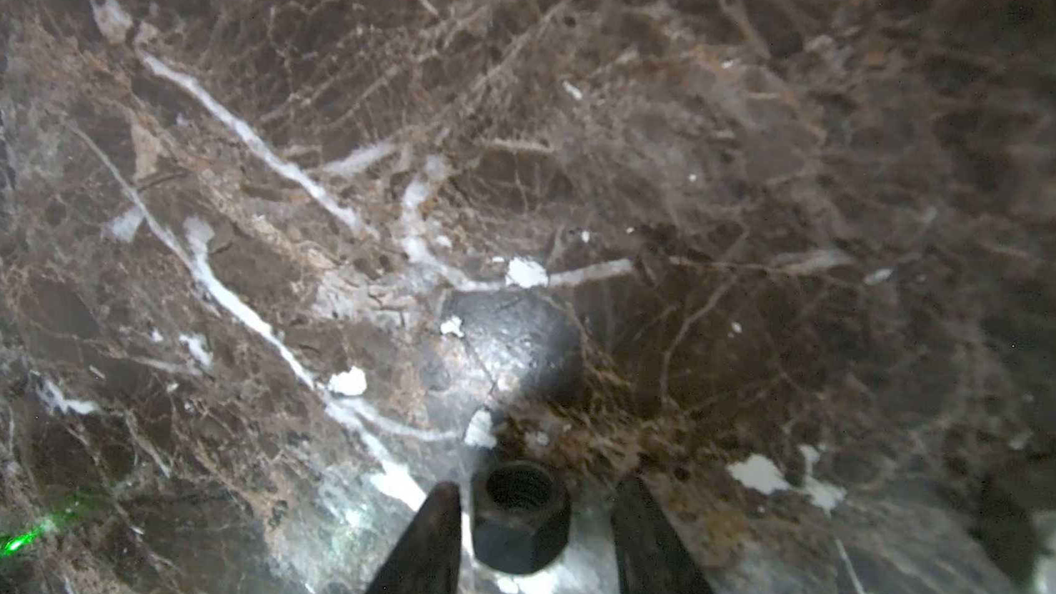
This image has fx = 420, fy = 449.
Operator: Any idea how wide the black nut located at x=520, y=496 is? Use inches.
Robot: 0.8 in
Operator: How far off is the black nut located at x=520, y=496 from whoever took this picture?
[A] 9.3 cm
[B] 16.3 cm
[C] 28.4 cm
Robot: A
